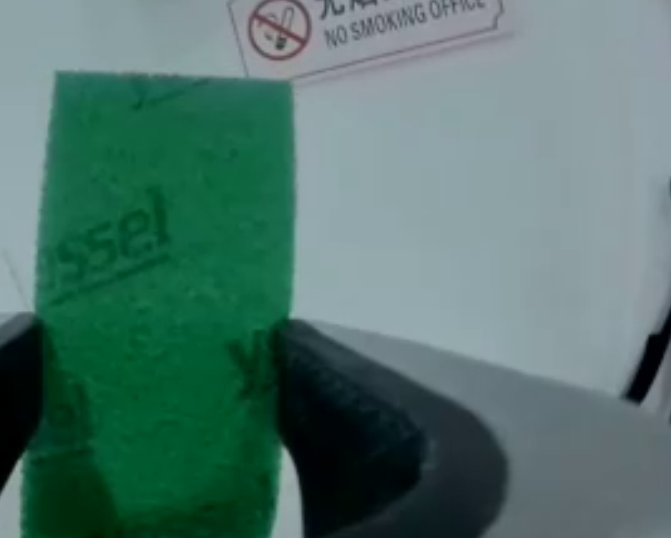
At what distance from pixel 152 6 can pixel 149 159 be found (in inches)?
13.95

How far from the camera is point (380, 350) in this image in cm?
10.2

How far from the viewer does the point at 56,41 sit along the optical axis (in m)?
0.340

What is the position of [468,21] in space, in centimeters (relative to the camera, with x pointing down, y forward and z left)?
(-18.7, 28.9, -12.6)

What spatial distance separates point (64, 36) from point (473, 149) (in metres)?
0.497

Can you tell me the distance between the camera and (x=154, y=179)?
0.313 ft

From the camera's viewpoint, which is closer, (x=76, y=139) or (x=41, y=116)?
(x=76, y=139)

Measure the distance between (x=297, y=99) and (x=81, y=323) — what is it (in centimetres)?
31.4

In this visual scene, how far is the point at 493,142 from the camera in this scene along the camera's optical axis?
13.22 inches

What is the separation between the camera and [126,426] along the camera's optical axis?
103mm

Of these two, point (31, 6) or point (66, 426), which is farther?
point (31, 6)

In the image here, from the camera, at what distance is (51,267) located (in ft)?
0.283

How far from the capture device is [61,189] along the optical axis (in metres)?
0.084

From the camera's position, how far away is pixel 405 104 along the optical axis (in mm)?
333

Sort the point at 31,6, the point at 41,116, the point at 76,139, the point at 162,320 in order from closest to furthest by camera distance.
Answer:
the point at 76,139
the point at 162,320
the point at 31,6
the point at 41,116

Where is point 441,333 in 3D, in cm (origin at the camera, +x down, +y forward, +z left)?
(6.7, 43.8, -10.8)

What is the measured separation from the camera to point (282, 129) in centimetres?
10.9

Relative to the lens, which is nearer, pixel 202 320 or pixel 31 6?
pixel 202 320

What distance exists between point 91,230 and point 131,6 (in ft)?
1.262

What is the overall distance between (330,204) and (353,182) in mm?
33

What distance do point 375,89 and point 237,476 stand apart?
313 millimetres

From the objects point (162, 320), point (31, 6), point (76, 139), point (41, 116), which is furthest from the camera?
point (41, 116)

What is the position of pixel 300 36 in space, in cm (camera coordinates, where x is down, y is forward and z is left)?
(-20.9, 31.5, 1.9)
